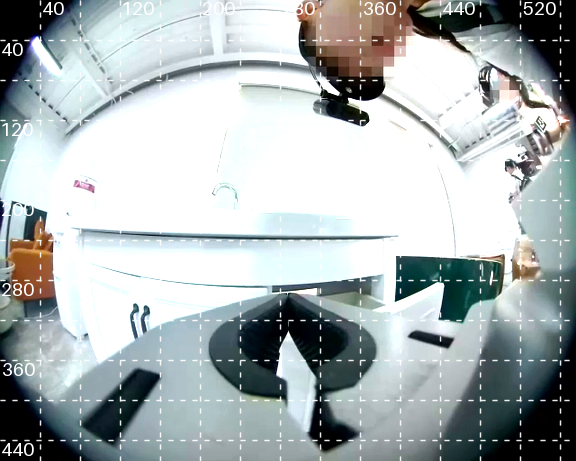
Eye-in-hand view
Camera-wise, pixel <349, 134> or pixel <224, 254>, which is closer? pixel <224, 254>
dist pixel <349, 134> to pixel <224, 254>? 158.1 cm
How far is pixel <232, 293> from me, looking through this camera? 24.3 cm
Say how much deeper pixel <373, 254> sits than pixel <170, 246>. 7.7 cm
